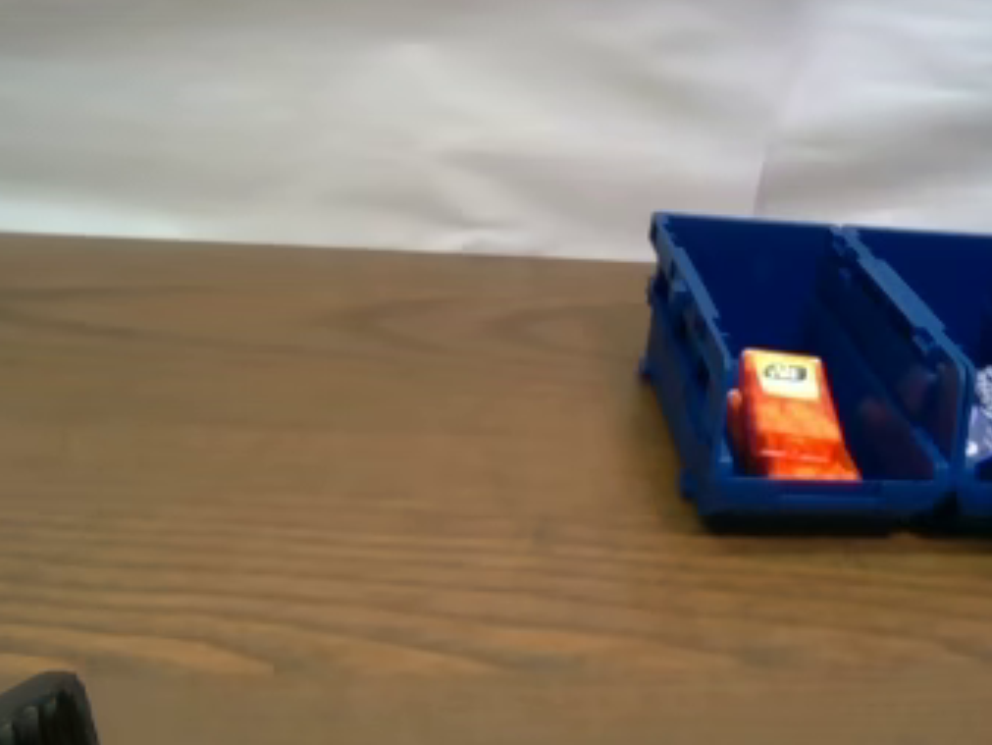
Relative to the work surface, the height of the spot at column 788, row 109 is 10.9 cm.
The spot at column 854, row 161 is 7.9 cm above the work surface.
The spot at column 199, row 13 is 13.8 cm above the work surface.
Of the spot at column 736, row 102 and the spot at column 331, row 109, the spot at column 736, row 102 is higher.
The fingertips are 16.9 cm off the work surface.
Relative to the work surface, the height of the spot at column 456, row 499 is 0.0 cm.
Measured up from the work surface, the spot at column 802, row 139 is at 9.1 cm.
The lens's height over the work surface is 24.9 cm.
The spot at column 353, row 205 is 2.9 cm above the work surface.
